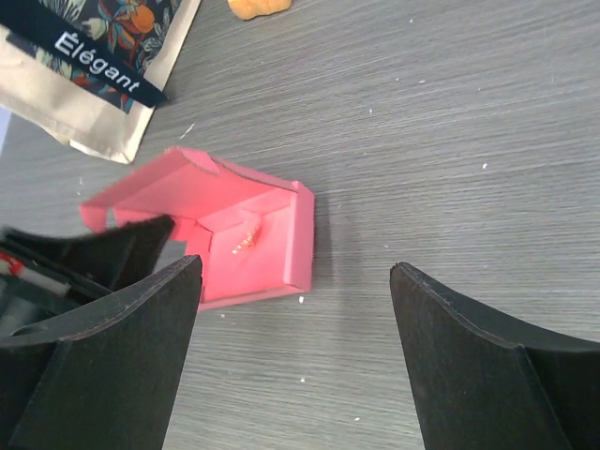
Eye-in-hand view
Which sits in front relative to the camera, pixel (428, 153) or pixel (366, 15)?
Pixel (428, 153) is closest.
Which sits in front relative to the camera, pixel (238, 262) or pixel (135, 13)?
Pixel (238, 262) is closest.
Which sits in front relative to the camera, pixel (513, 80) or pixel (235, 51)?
Pixel (513, 80) is closest.
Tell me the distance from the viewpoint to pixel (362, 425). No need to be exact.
26cm from the camera.
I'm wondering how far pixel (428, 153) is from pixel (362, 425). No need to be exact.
Best guess: 21cm.
